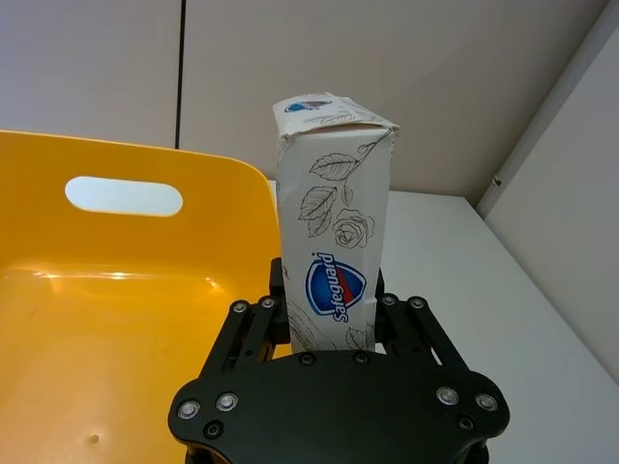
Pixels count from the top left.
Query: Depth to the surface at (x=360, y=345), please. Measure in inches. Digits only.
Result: 5.5
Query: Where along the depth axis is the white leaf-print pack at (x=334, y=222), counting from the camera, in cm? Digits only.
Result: 11.3
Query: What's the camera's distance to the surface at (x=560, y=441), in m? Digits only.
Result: 0.309
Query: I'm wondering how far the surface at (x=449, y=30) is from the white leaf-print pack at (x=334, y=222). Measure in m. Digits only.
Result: 0.396
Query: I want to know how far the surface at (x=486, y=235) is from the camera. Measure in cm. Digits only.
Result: 52.3
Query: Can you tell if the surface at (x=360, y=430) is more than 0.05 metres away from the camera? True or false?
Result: True
